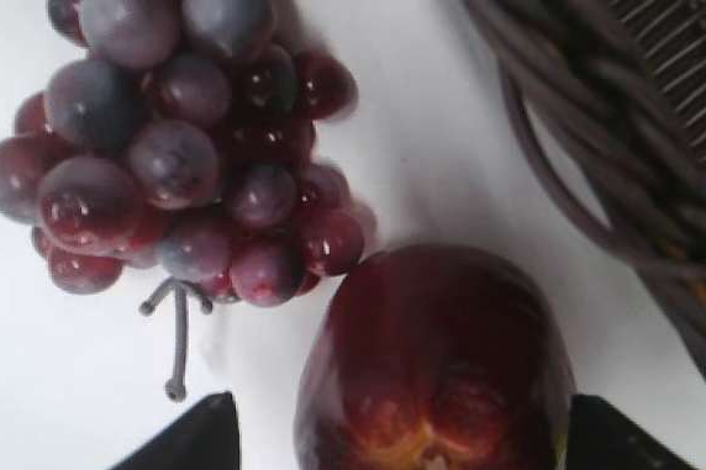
For this image, determine the depth of the apple at [433, 400]. (Unit: cm) Number only.
10.8
I'm trying to aim at the apple at [433, 400] — tell me the sideways and up/down shift. (Unit: cm) Number only. Count right and up as positive.
[+0.5, +1.4]
